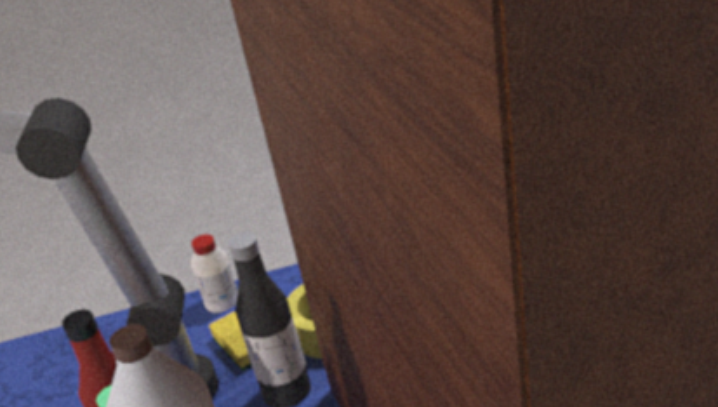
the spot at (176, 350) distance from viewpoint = 1.086 meters.
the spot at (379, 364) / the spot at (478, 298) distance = 0.321 meters.
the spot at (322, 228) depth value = 0.796 meters.
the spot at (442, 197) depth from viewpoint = 0.456 meters.
